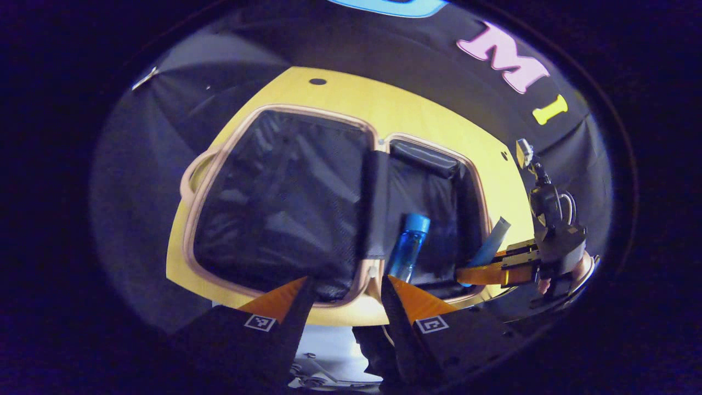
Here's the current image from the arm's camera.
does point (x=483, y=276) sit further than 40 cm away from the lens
Nope.

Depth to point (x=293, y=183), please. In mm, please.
260 mm.

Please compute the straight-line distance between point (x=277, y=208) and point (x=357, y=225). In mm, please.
118 mm.

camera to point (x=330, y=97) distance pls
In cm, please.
41.0 cm.

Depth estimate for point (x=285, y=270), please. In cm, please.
20.1 cm.

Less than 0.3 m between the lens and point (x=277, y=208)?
Yep.

